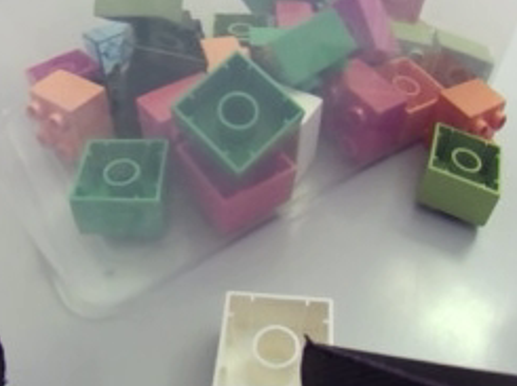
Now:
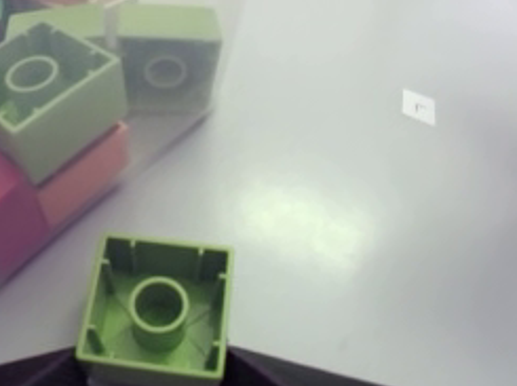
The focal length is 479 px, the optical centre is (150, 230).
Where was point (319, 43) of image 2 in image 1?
[515, 78]
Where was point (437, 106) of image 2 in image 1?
out of view
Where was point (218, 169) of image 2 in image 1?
hidden
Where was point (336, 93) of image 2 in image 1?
out of view
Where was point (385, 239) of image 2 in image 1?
out of view
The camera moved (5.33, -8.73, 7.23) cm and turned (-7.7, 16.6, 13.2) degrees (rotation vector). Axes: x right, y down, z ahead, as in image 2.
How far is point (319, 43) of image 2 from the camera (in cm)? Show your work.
Match in image 1: (515, 78)
Lens distortion: too large to triangulate
Depth by eye ≈ 18.3 cm
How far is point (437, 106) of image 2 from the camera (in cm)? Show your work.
Match in image 1: out of view, so can't triangulate
Depth by eye ≈ 16.5 cm
